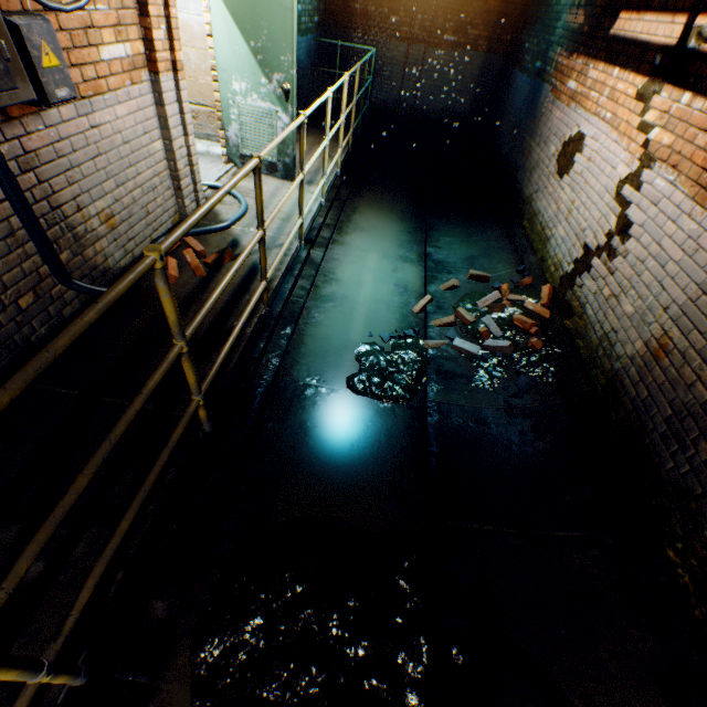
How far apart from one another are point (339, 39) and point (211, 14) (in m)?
6.66

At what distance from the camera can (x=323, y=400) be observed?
3770 millimetres

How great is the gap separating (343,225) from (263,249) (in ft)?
13.6

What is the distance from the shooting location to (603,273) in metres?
3.56

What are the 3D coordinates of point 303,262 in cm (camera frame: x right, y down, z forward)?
(-72, -130, 506)

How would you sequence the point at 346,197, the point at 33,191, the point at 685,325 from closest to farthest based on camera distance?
the point at 33,191 < the point at 685,325 < the point at 346,197

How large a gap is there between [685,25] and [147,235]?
16.8ft

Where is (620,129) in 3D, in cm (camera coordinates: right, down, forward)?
(280, -235, 371)

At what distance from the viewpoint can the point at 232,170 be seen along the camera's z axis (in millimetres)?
5234

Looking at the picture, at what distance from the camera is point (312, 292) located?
16.6 feet

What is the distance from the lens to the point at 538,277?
15.5ft

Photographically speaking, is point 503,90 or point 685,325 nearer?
point 685,325

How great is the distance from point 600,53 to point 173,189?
5.34m

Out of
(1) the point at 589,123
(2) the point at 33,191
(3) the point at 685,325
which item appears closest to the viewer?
(2) the point at 33,191

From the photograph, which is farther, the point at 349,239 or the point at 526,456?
the point at 349,239

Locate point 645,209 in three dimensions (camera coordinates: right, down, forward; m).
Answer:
(2.60, -1.28, 3.14)

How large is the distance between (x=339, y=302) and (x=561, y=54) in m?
5.23

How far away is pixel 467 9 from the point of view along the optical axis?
8.56 m

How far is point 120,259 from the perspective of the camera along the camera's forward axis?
10.7 feet

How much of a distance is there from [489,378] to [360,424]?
5.12 feet

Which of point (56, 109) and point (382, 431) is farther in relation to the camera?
point (382, 431)

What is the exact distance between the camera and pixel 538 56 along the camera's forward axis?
21.9 ft

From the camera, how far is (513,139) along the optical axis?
7.24 meters
